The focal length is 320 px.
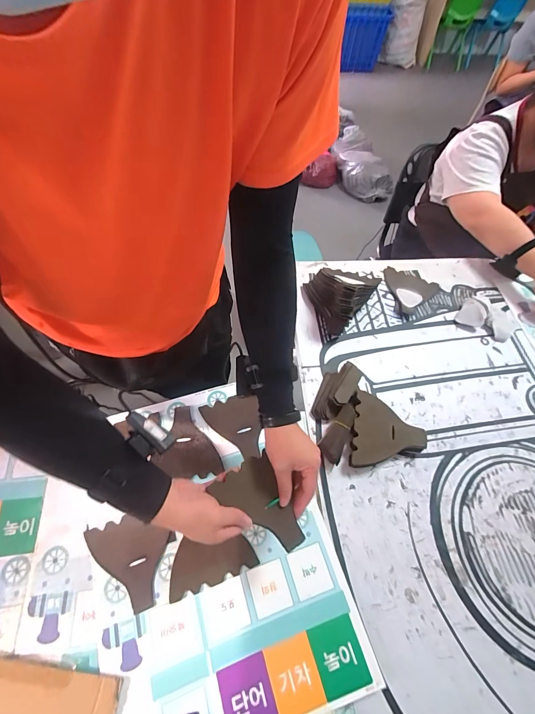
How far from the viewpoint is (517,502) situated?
61.0 centimetres

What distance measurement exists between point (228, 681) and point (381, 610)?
0.855 feet

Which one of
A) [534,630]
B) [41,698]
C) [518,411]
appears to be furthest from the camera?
[518,411]

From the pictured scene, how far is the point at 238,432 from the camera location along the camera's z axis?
0.636m

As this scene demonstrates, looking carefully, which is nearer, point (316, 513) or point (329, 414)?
point (316, 513)

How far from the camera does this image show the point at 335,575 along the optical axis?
52.8 centimetres

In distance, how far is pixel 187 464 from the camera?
60.1 cm

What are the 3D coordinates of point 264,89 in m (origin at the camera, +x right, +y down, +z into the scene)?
(-0.002, -0.204, 0.241)

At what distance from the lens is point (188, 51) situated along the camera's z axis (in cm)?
20.1

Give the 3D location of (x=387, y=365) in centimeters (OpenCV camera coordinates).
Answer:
(27.5, 1.9, 72.3)

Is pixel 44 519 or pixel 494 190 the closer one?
pixel 44 519

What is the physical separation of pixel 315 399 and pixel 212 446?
0.233 metres

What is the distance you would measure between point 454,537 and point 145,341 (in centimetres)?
64.1

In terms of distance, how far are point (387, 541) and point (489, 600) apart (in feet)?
0.602

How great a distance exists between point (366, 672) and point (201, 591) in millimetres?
275

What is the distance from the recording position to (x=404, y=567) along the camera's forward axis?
0.546 m

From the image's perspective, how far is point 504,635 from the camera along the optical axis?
51.3cm

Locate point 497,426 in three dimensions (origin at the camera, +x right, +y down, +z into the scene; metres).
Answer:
(0.498, 0.150, 0.681)

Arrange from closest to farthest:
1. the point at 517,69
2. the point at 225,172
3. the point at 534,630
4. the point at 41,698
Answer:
the point at 225,172, the point at 41,698, the point at 534,630, the point at 517,69

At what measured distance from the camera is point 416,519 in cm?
58.1

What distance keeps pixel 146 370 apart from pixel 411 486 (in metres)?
0.544

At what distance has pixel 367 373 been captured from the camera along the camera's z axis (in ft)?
2.350
